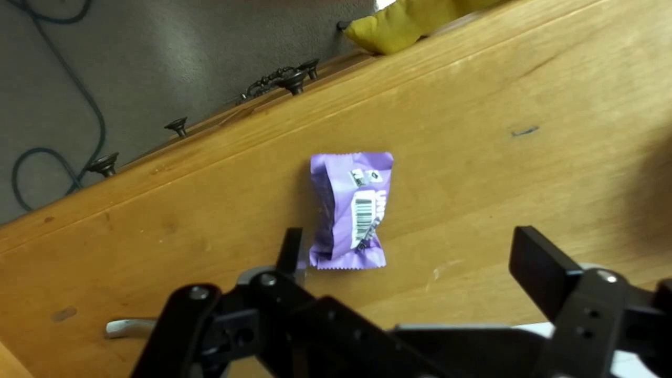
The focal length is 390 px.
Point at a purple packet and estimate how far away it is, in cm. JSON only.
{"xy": [350, 176], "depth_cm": 19.8}
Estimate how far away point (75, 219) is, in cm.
24.1
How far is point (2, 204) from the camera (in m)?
1.067
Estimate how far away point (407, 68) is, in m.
0.202
